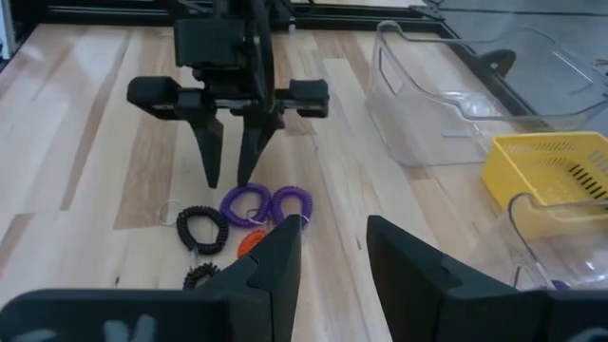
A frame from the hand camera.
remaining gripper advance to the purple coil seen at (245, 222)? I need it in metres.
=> I'd say 0.162 metres.
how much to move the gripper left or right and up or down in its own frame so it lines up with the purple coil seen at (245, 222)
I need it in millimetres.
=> You'd move 67 millimetres left and 91 millimetres down.
